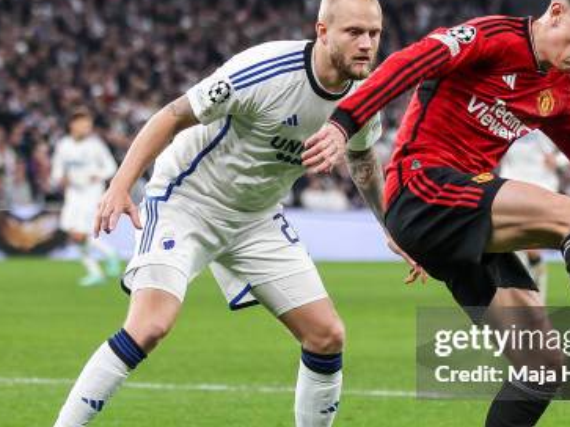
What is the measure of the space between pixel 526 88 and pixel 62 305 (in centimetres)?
2482

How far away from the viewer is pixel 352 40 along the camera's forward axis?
44.5 feet

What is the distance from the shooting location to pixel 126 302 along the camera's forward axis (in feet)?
126

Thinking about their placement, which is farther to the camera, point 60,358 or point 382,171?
point 60,358

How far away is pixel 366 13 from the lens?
13466 mm

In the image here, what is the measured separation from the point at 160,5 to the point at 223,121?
193 ft

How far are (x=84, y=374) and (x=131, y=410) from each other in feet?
22.6

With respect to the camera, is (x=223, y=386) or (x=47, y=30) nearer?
(x=223, y=386)

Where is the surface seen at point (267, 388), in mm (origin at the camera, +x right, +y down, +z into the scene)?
(-115, 1168, 23181)

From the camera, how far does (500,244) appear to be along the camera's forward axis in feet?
39.4

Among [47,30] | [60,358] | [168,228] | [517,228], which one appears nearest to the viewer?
[517,228]

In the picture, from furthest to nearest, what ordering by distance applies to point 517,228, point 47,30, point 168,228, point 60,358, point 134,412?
point 47,30
point 60,358
point 134,412
point 168,228
point 517,228

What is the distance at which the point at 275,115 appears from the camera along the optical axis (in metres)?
14.2

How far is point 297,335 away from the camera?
14.8 metres

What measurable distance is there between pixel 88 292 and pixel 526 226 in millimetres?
29608

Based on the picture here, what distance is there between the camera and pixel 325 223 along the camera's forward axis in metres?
55.4

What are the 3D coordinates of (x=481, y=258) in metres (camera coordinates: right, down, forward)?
(0.71, 0.16, 12.56)

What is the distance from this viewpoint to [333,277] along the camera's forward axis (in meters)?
47.6

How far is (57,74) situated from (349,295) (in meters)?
24.2

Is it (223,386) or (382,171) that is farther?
(223,386)

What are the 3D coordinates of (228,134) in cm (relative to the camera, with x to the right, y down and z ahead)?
(-24, -33, 1463)

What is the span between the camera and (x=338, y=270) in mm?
50520

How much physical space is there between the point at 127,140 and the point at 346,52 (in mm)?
46186
